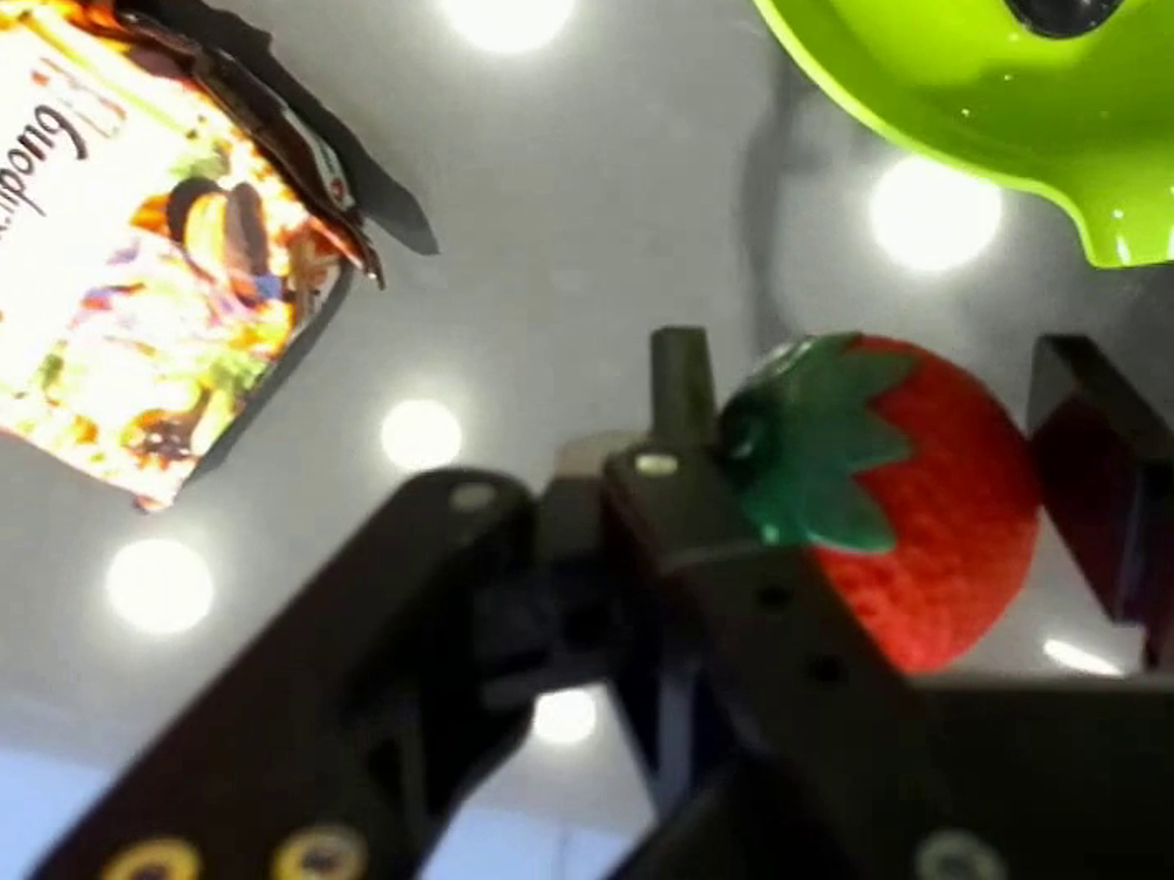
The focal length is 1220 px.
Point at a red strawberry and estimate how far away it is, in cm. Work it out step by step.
Position in the image: (869, 438)
Edge pixels: (771, 360), (1012, 597)
Size in pixels = √((1012 - 771)² + (597 - 360)²) = 338 px
Real size ≈ 4.3 cm
Depth = focal length × real size / size in pixels = 1220 × 4.3 / 338 = 15.5 cm
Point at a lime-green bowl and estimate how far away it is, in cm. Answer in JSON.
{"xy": [1135, 120], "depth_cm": 32.0}
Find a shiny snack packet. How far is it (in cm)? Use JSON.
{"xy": [97, 239], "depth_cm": 35.3}
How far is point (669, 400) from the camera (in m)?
0.143
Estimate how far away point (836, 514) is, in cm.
14.2
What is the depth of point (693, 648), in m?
0.095
